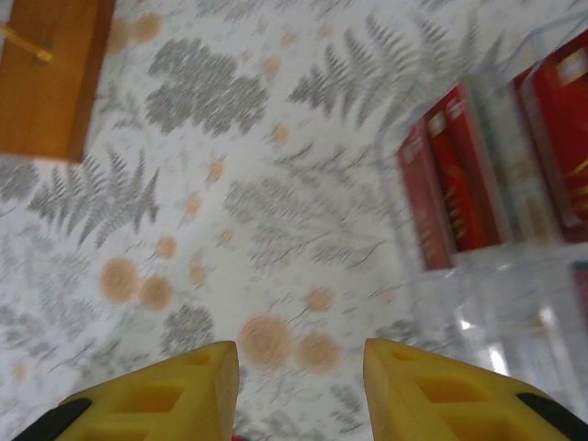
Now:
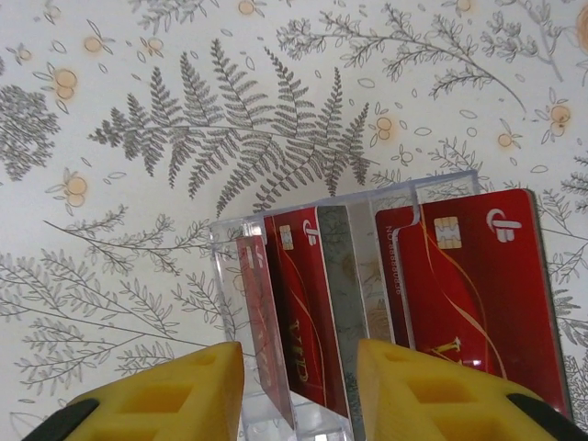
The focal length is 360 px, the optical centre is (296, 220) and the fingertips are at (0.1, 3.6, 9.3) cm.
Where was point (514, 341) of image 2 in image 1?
out of view
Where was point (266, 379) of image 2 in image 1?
[430, 250]
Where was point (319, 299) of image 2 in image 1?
[467, 161]
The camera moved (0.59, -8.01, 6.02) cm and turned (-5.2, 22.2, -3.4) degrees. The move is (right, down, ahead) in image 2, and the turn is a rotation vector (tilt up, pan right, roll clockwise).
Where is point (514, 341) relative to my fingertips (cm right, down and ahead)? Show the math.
In image 1: out of view, so can't triangulate
Estimated depth ≈ 11.0 cm
Right of the camera ≈ 6.8 cm
Down from the camera ≈ 3.8 cm
From the fingertips = (right, down, depth) - fingertips = (6.8, 3.8, 11.0) - (0.1, 3.6, 9.3) = (6.7, 0.2, 1.7) cm
Between the fingers? no
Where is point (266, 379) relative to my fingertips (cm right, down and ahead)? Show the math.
In image 1: (430, 250)
Lens distortion: small
Without the rotation = (430, 250) rotated by (5.2, -22.2, 3.4) degrees = (284, 219)
Shift in y = 219 - 379 = -160 px
Pixels from centre = 219 - 220 = -1 px
Depth = (focal length * move down - pixels from centre * move ahead) / shift = (360 * (-8.01) - (-1) * 6.02) / (-160) = (-2883.6 - (-6.02)) / (-160) = -2877.58 / (-160) = 18.0 cm
Right of the camera = (x - centre x) * depth / focal length = (266 - 296) * 18.0 / 360 = -1.5 cm
Down from the camera = (y - centre y) * depth / focal length = (379 - 220) * 18.0 / 360 = 8.0 cm
From the fingertips = (right, down, depth) - fingertips = (-1.5, 8.0, 18.0) - (0.1, 3.6, 9.3) = (-1.6, 4.4, 8.7) cm
Between the fingers? no
